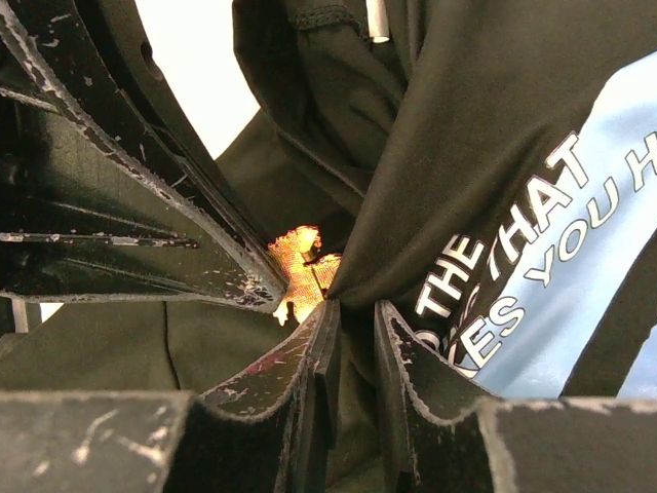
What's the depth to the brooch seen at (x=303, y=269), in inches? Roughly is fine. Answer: Depth: 6 inches.
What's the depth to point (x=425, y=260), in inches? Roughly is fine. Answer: Depth: 5 inches.
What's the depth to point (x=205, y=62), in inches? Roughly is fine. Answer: Depth: 9 inches.
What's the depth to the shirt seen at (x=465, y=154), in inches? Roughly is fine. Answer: Depth: 6 inches.
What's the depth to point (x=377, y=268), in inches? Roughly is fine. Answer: Depth: 6 inches.
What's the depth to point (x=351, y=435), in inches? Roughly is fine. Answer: Depth: 6 inches.
